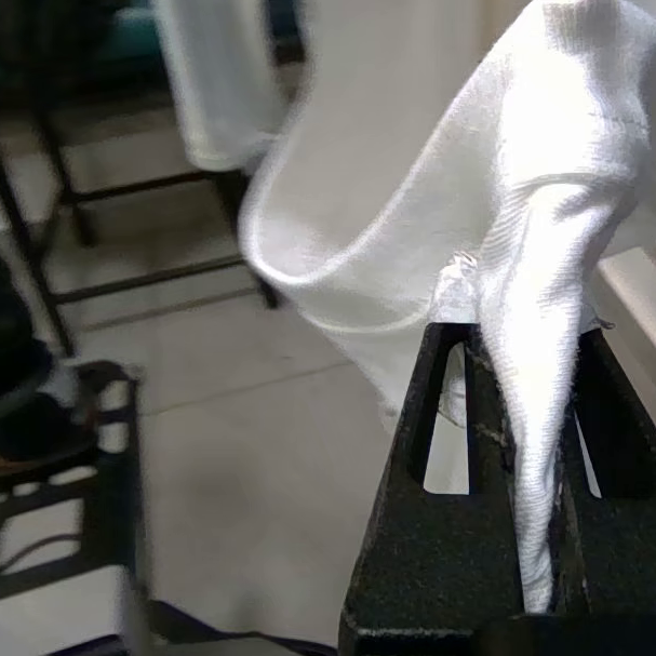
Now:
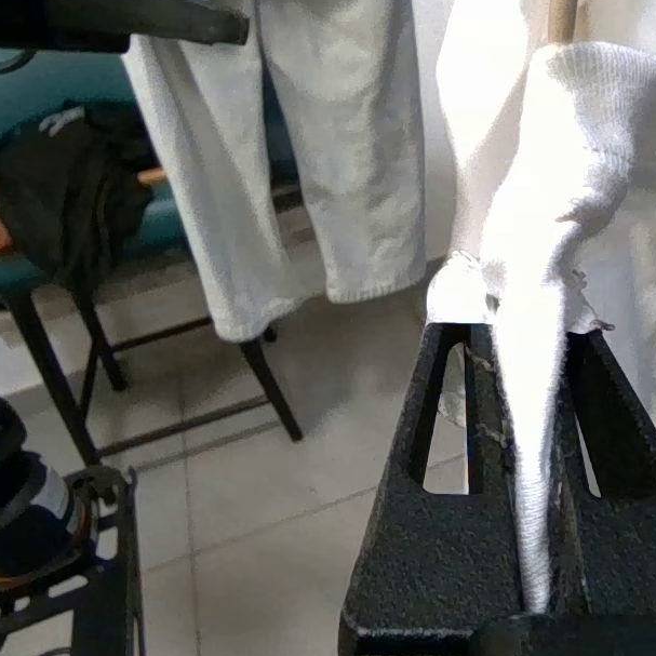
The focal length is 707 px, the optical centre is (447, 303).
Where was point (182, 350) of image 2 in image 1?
[156, 210]
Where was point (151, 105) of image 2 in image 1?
out of view
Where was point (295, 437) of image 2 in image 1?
[271, 304]
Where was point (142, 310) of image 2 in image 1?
[113, 157]
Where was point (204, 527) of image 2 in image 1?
[168, 386]
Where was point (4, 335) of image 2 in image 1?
out of view
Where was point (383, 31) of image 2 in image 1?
out of view
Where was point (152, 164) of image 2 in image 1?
out of view
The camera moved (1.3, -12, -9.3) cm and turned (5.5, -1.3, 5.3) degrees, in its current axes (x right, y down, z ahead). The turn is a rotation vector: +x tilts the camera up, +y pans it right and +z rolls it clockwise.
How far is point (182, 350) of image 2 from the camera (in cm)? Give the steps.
Same point in image 1: (156, 210)
Lens distortion: small
Without the rotation = (156, 210) rotated by (-5.5, 1.3, -5.3) degrees = (172, 305)
Shift in y = 305 − 350 = -45 px
Pixels from centre = 305 − 303 = 2 px
Depth = (focal length × move down − pixels from centre × move ahead) / shift = (707 × (-12) − 2 × (-9.3)) / (-45) = (-8484 − (-18.6)) / (-45) = -8465.4 / (-45) = 188.1 cm
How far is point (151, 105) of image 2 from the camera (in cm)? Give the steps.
Same point in image 1: out of view, so can't triangulate
Estimated depth ≈ 94.0 cm
